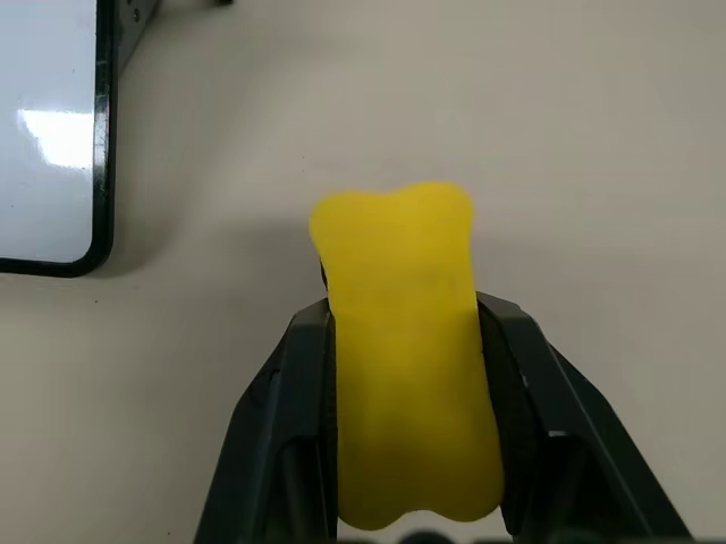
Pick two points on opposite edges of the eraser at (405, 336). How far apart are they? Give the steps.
Real size ≈ 6.3 cm
Edges: (390, 192), (423, 509)
Apparent size = √((423 - 390)² + (509 - 192)²) = 319 px
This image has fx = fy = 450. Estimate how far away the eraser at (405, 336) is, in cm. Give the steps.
Depth = focal length · real size / apparent size = 450 · 6.3 / 319 = 8.9 cm
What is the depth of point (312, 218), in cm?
9.8
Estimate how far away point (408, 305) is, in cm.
8.7
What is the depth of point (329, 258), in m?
0.092
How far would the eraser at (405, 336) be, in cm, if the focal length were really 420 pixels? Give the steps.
Depth = focal length · real size / apparent size = 420 · 6.3 / 319 = 8.3 cm
